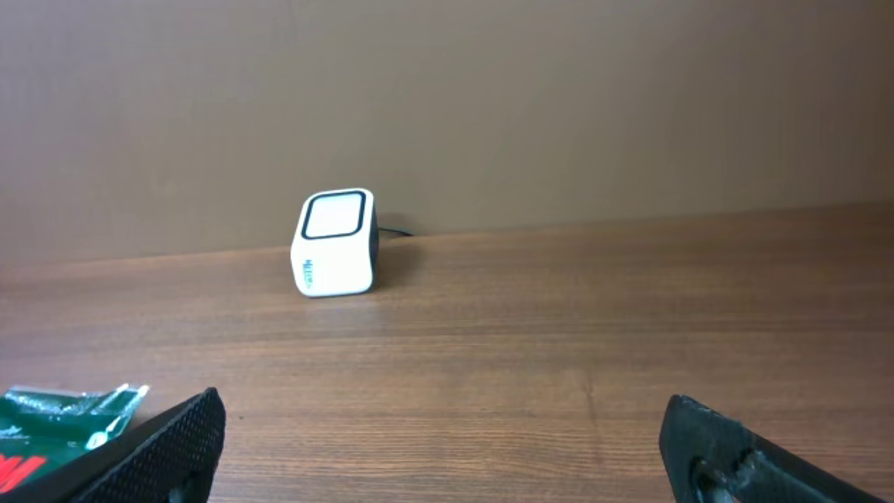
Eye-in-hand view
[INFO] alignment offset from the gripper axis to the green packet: Left 30 cm; down 20 cm.
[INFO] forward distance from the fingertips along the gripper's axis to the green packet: 19 cm.
